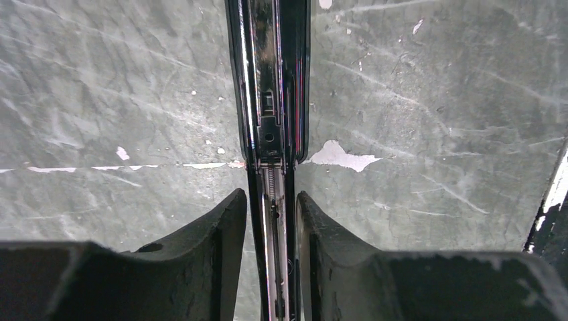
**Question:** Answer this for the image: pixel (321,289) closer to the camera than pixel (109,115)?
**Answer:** Yes.

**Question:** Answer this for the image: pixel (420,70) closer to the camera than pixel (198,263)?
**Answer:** No.

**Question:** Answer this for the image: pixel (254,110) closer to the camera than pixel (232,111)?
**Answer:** Yes.

